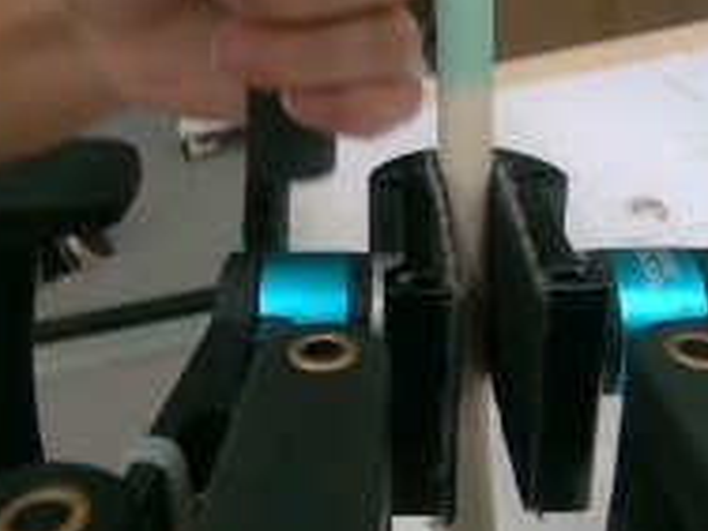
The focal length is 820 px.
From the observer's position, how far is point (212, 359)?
81 mm

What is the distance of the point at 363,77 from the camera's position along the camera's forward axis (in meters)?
0.191

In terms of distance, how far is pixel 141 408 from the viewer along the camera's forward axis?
1.303 metres

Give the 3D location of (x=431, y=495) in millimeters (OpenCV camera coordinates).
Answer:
(8, 23, 84)

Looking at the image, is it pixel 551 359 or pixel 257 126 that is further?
pixel 257 126

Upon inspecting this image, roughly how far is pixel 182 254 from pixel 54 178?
128.2cm

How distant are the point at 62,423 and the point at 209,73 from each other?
119.3 cm

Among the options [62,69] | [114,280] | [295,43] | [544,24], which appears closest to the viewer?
[295,43]

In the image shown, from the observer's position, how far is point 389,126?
0.200m

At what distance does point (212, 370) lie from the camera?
7.9 centimetres

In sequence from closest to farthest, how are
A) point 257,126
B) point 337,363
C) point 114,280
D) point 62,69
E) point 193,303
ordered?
point 337,363
point 257,126
point 62,69
point 193,303
point 114,280

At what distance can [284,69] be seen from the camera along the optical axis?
188 millimetres

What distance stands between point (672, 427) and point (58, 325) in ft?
5.095

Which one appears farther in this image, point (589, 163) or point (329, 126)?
point (589, 163)

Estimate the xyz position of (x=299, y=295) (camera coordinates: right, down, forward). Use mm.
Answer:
(-6, 3, 88)

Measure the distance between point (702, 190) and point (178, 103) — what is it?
25.8 centimetres

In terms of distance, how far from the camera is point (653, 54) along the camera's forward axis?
534mm

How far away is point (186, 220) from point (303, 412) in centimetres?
178.5

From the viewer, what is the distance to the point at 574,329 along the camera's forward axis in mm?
76

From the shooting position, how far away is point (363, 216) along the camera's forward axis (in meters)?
0.420

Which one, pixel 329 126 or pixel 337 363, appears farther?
pixel 329 126

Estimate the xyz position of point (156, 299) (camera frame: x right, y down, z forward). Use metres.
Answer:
(-0.361, 0.059, 1.522)
